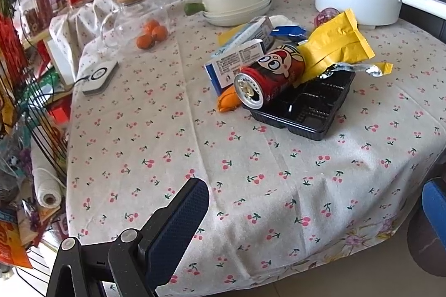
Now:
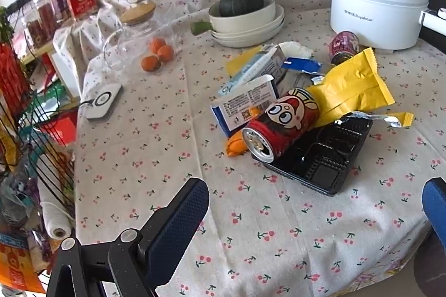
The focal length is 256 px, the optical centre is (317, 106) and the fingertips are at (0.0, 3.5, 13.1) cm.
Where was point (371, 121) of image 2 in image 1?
[353, 73]
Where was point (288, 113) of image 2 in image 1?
[276, 61]
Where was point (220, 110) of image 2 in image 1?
[213, 68]
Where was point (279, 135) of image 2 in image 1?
[268, 79]
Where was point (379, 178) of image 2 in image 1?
[365, 124]
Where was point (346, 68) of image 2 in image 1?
[329, 27]
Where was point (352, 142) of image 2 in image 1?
[337, 91]
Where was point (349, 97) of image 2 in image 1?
[332, 50]
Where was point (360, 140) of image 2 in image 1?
[344, 91]
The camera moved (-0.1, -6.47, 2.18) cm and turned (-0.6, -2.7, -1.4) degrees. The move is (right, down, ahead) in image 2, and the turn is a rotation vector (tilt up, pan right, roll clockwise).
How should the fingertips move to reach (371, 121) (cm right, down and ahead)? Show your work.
In image 1: (353, 73)
Lens distortion: small
Without the rotation = (353, 73) rotated by (0.6, 2.7, 1.4) degrees = (366, 71)
Disparity in y = 71 - 121 = -50 px
Pixels from centre = 71 - 106 = -35 px
Depth = (focal length * move down - pixels from centre * move ahead) / disparity = (256 * (-6.47) - (-35) * 2.18) / (-50) = (-1656.32 - (-76.3)) / (-50) = -1580.02 / (-50) = 31.6 cm
Right of the camera = (x - centre x) * depth / focal length = (371 - 317) * 31.6 / 256 = 6.7 cm
Down from the camera = (y - centre y) * depth / focal length = (121 - 106) * 31.6 / 256 = 1.9 cm
Offset = (right, down, depth) - fingertips = (6.7, 1.9, 31.6) - (0.0, 3.5, 13.1) = (6.7, -1.6, 18.5) cm
Would closing now pinch that exact spot? no
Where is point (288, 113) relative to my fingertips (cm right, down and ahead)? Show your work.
In image 1: (276, 61)
Lens distortion: small
Without the rotation = (276, 61) rotated by (0.6, 2.7, 1.4) degrees = (289, 58)
Disparity in y = 58 - 113 = -55 px
Pixels from centre = 58 - 106 = -48 px
Depth = (focal length * move down - pixels from centre * move ahead) / disparity = (256 * (-6.47) - (-48) * 2.18) / (-55) = (-1656.32 - (-104.64)) / (-55) = -1551.68 / (-55) = 28.2 cm
Right of the camera = (x - centre x) * depth / focal length = (288 - 317) * 28.2 / 256 = -3.2 cm
Down from the camera = (y - centre y) * depth / focal length = (113 - 106) * 28.2 / 256 = 0.8 cm
Offset = (right, down, depth) - fingertips = (-3.2, 0.8, 28.2) - (0.0, 3.5, 13.1) = (-3.2, -2.7, 15.1) cm
Would closing now pinch that exact spot? no
